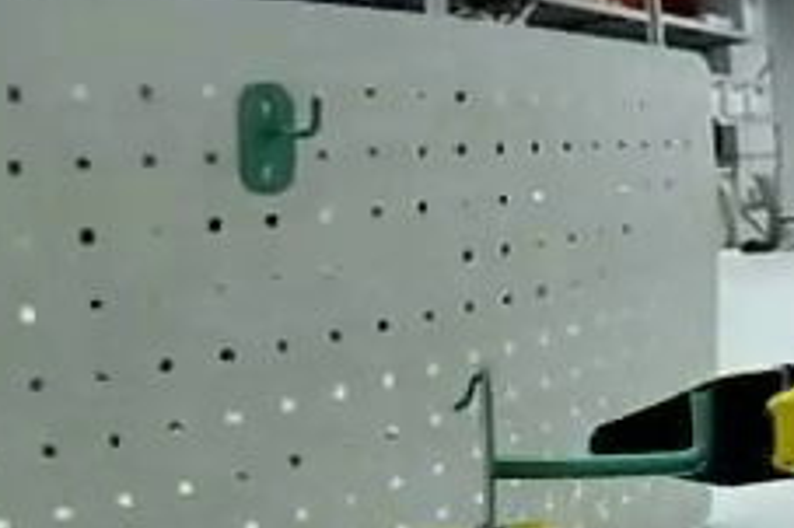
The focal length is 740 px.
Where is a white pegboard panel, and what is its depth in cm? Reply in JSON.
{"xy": [85, 414], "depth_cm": 23.7}
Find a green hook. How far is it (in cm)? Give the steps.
Location: (267, 138)
Endpoints: (278, 85), (278, 194)
Span in the image = 194 - 85 = 109 px
Actual span ≈ 4.4 cm
Depth = focal length · actual span / span in the image = 740 · 4.4 / 109 = 29.9 cm
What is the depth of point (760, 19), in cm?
496.5
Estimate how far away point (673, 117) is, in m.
0.48
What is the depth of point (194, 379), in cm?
26.7
